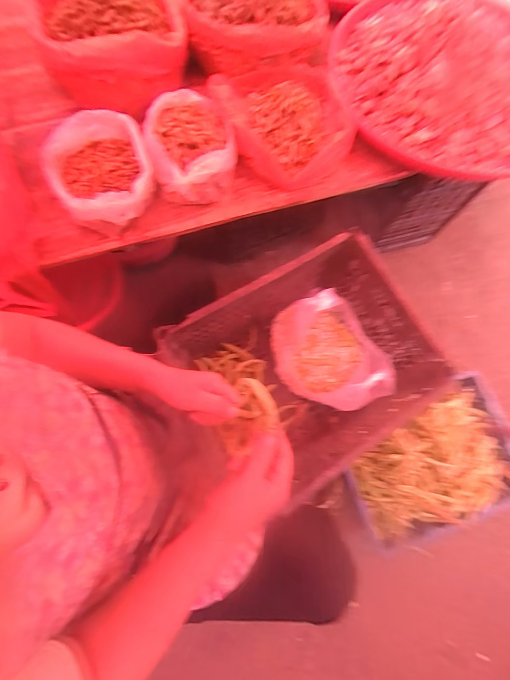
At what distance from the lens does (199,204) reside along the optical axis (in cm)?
63.3

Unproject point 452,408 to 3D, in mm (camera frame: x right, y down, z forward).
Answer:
(543, 188, 827)

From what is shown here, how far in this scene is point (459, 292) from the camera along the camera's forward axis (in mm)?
1125

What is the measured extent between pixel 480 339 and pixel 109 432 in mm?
1214

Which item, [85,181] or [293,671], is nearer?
[85,181]

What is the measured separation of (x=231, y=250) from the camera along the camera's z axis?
1.030 meters

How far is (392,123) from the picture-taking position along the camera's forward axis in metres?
0.676

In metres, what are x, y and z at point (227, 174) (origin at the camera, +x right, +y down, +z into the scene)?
(-0.057, -0.341, 0.619)

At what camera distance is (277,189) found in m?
0.650

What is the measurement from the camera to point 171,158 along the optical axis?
610 millimetres

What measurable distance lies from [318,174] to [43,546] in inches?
28.62

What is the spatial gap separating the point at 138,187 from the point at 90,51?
0.312m

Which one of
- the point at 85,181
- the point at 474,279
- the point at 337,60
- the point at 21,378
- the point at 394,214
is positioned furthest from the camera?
the point at 474,279

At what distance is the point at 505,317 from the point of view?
1.113 meters

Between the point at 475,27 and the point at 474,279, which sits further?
the point at 474,279

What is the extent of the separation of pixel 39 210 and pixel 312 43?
0.715m

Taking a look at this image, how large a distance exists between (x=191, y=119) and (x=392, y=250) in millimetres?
840

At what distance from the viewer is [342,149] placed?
64.9 centimetres

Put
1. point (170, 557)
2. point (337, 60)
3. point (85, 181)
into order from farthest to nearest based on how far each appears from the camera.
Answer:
point (337, 60), point (85, 181), point (170, 557)

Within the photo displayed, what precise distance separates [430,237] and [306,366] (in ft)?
2.832

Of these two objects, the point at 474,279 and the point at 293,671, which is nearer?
the point at 293,671

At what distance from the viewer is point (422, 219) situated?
3.342ft

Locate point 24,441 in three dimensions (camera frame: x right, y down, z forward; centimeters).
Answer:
(-19.2, 8.5, 25.0)
